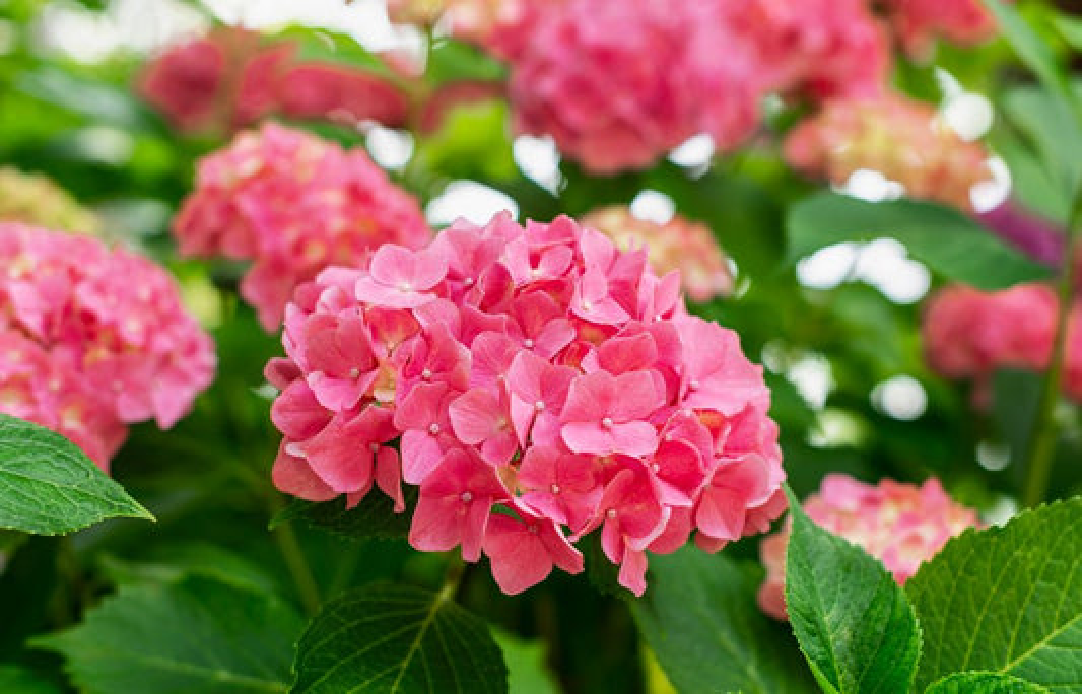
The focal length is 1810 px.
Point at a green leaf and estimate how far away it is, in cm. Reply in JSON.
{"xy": [914, 234], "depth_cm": 75.5}
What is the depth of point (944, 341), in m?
0.960
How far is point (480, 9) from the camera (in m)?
0.896
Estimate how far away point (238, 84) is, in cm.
101.3
